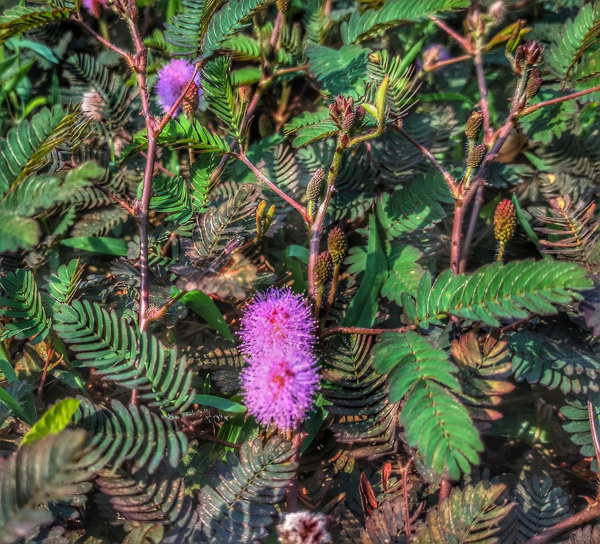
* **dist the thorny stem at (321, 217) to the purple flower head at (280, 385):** 4.7 centimetres.
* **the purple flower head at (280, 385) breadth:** 2.0 centimetres.
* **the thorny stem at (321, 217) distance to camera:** 19.6 centimetres.
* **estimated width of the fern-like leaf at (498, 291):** 1.4 centimetres.
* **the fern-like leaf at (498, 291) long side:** 4.2 centimetres.
